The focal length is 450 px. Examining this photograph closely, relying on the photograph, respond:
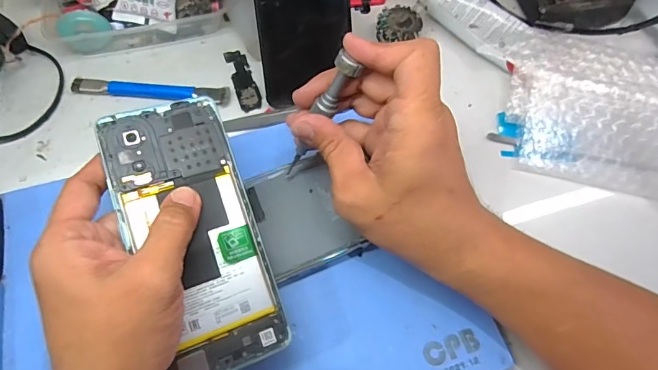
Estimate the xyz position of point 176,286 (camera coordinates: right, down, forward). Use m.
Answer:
(-0.075, 0.049, 0.222)

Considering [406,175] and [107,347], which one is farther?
[406,175]

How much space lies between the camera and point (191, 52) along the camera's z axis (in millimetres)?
412

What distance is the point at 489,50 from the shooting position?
41.4 centimetres

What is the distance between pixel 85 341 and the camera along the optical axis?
211mm

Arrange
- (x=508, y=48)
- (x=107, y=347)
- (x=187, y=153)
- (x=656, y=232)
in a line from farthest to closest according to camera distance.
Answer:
(x=508, y=48) > (x=656, y=232) > (x=187, y=153) > (x=107, y=347)

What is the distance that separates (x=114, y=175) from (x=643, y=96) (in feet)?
1.315

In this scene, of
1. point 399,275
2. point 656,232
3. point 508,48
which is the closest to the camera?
point 399,275

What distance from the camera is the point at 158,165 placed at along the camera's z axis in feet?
0.894

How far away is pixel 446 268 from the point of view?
0.263m

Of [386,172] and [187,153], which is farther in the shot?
[187,153]

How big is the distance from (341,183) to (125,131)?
13.6 cm

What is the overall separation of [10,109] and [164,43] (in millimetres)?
145

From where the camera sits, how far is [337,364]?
0.299 m

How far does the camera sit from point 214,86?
395 mm

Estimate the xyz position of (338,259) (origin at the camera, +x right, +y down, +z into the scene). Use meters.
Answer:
(0.006, 0.052, 0.327)

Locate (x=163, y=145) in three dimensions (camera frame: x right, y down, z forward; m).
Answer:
(-0.104, -0.025, 0.276)

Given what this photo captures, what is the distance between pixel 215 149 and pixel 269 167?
0.076 m

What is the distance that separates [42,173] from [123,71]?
112mm

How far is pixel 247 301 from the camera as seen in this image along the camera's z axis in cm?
27.2

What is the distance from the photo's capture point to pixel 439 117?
0.244 m

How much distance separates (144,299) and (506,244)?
0.196 m
